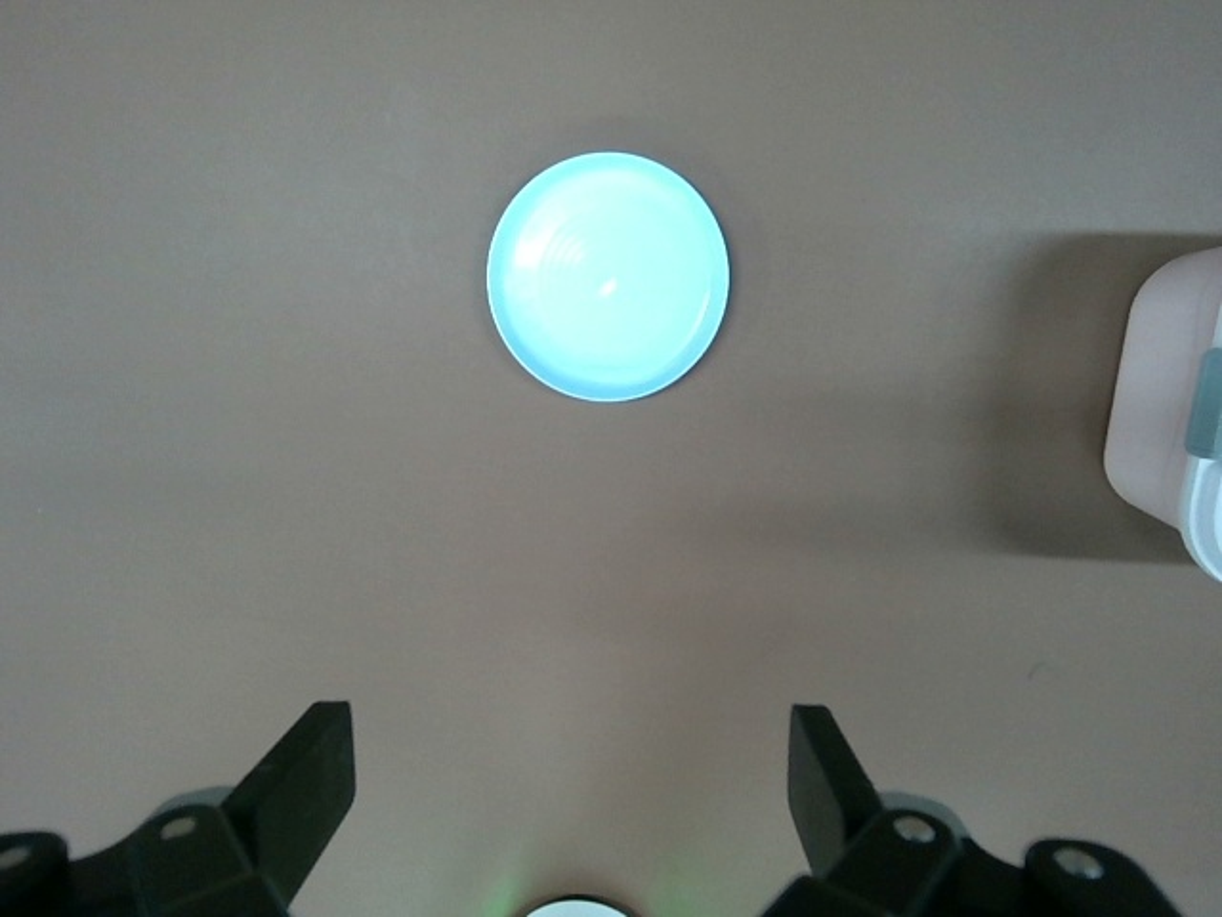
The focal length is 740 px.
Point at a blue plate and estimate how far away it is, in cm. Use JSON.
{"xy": [608, 266], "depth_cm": 57.2}
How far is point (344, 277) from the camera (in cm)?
59.3
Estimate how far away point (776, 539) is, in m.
0.619
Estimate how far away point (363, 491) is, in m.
0.631
